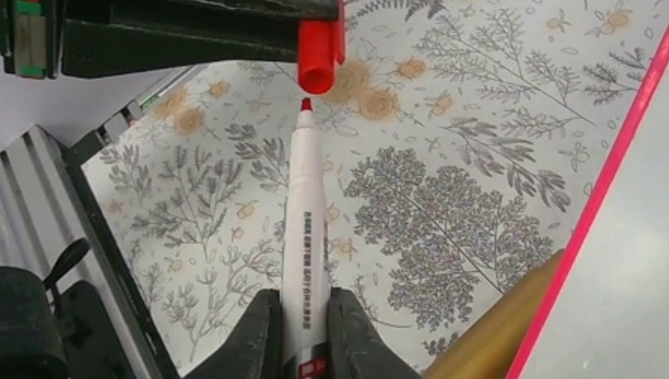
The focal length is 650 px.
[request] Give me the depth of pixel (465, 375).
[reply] Around 13.8 in
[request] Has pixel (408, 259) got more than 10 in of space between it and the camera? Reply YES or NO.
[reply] YES
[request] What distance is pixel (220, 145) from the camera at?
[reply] Around 21.3 in
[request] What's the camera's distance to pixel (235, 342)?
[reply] Around 4.2 in
